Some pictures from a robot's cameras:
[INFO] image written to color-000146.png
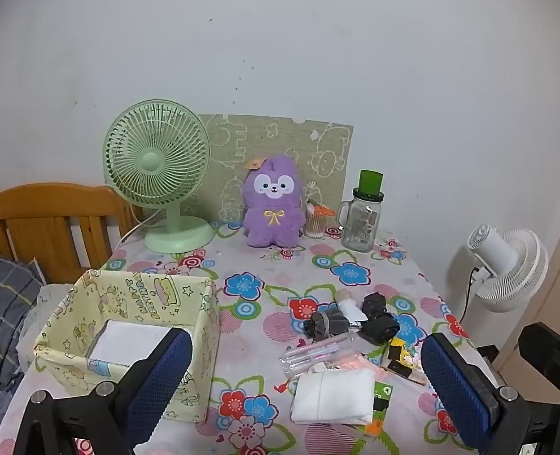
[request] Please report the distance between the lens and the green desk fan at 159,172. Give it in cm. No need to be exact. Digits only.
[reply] 46
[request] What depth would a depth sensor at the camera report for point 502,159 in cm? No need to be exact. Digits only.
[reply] 67
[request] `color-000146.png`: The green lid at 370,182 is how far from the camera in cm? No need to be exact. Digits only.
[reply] 58
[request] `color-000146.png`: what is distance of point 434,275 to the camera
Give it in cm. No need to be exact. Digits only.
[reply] 84
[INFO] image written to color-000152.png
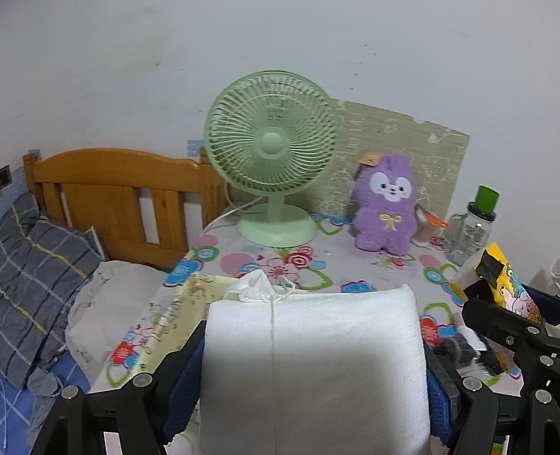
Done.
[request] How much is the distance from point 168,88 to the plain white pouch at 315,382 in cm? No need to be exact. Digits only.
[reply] 73
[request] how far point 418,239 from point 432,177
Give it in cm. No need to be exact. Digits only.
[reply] 16
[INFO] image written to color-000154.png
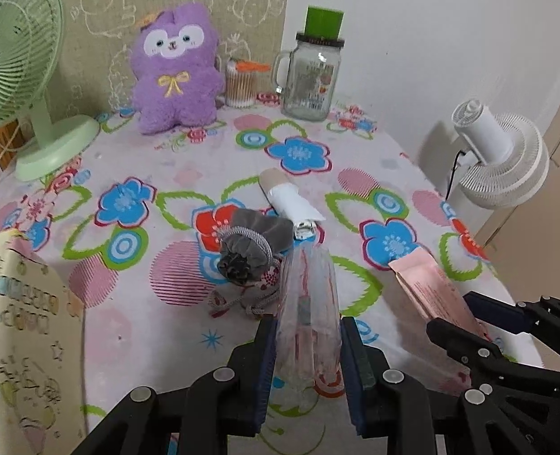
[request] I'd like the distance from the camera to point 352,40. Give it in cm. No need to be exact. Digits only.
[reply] 44
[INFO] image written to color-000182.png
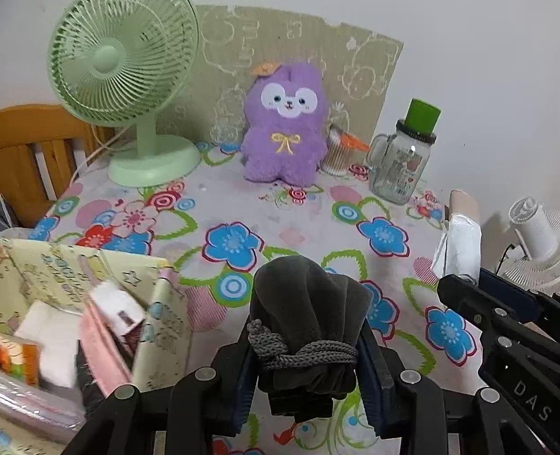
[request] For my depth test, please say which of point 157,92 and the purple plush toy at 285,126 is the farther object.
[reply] purple plush toy at 285,126
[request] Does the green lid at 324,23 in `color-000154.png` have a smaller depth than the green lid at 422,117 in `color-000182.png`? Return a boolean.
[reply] true
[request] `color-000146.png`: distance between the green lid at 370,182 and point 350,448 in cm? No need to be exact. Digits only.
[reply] 51
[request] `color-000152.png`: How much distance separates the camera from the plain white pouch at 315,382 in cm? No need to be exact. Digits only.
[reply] 8
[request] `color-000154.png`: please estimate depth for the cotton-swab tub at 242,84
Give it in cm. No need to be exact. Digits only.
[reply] 40
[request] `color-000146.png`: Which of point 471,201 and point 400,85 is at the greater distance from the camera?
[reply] point 471,201
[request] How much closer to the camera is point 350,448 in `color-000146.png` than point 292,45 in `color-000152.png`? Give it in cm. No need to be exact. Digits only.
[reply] 30
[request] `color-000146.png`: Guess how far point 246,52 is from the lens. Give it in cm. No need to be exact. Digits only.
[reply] 57
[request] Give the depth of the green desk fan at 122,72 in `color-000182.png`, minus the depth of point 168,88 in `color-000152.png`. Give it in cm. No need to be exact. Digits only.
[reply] -35
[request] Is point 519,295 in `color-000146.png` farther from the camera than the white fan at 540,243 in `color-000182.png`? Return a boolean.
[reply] true
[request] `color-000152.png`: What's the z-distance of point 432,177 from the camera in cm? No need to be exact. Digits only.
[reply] 59
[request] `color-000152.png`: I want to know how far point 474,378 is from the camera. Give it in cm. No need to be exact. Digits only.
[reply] 6
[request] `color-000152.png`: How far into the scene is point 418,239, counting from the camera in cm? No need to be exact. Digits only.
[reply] 59
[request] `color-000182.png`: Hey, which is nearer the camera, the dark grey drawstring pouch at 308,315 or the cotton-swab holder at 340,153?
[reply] dark grey drawstring pouch
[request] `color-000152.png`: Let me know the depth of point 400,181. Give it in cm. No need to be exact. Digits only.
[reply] 54
